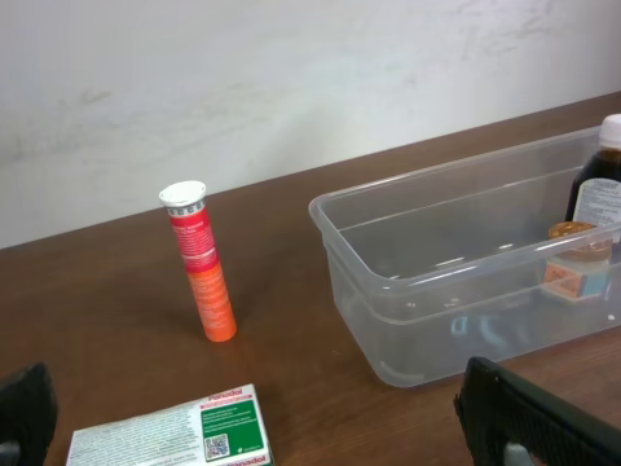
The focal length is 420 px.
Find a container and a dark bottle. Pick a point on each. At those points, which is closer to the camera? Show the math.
Container: pixel (439, 246), depth ≈ 38.5 cm
Dark bottle: pixel (612, 189), depth ≈ 34.5 cm
Comparison: 34.5 < 38.5
Closer to the camera: dark bottle
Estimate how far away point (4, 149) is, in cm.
55.3
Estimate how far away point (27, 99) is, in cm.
53.3
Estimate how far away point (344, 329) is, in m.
0.347
